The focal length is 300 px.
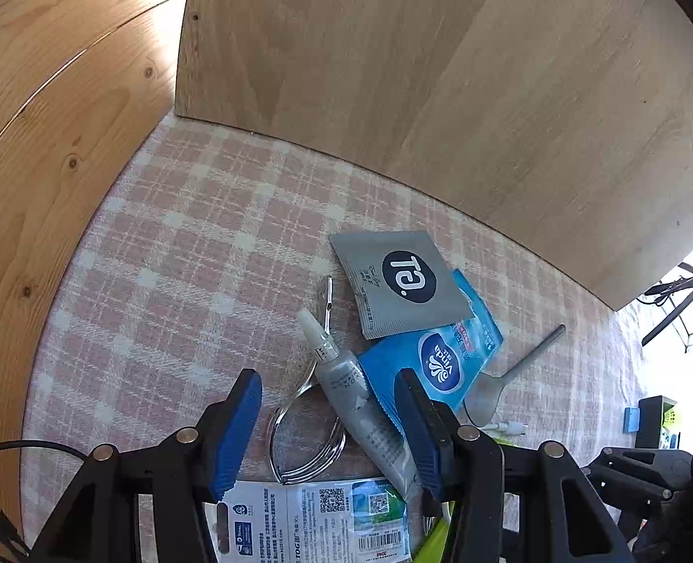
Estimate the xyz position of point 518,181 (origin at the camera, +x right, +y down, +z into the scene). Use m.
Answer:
(0.137, -0.080, 0.205)

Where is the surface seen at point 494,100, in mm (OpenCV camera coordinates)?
(100, -121, 159)

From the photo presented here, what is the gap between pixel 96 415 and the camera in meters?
0.110

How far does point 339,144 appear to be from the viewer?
20.8cm

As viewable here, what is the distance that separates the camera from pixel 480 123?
0.175 meters

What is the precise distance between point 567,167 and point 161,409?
12.59 inches

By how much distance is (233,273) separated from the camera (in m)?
0.164

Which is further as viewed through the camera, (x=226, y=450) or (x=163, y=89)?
(x=163, y=89)

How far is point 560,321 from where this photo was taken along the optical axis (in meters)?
0.248

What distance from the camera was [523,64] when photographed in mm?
132

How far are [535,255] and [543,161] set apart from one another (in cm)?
11.0

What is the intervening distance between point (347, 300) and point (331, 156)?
0.114m

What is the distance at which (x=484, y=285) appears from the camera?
0.224 metres

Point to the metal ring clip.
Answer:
[308,447]

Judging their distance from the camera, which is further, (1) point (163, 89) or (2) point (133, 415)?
(1) point (163, 89)

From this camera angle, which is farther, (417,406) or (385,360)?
(385,360)

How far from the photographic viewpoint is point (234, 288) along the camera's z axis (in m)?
0.162

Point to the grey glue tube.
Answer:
[359,405]

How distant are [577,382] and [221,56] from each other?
1.371ft
